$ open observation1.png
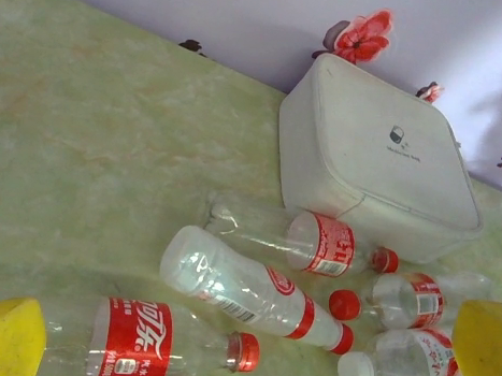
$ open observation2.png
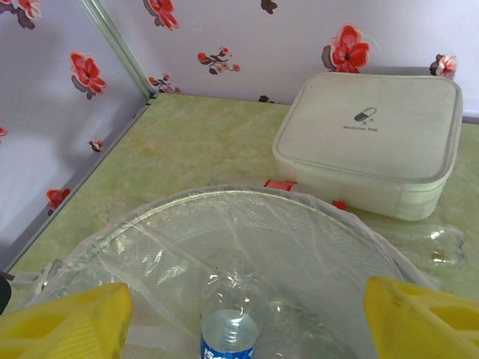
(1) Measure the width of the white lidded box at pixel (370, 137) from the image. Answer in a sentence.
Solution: The real-world width of the white lidded box at pixel (370, 137) is close to 26.1cm.
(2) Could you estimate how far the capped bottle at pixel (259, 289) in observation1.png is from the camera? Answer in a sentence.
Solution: The z-distance from the camera to the capped bottle at pixel (259, 289) in observation1.png is 36.6cm.
